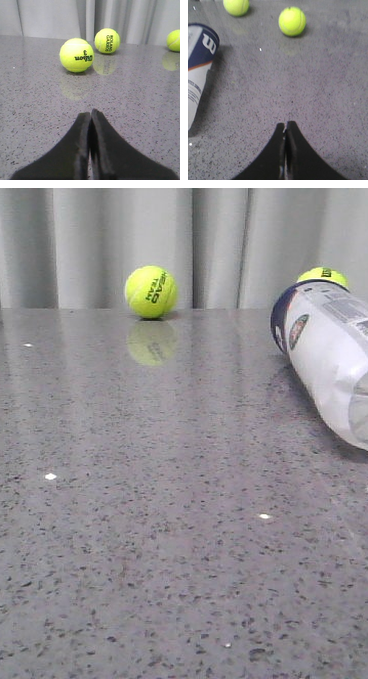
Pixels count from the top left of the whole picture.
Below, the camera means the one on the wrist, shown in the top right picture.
Relative to my fingers, the tennis can at (188,78) is on my left.
The tennis can at (188,78) lies at roughly 29.5 cm from the camera.
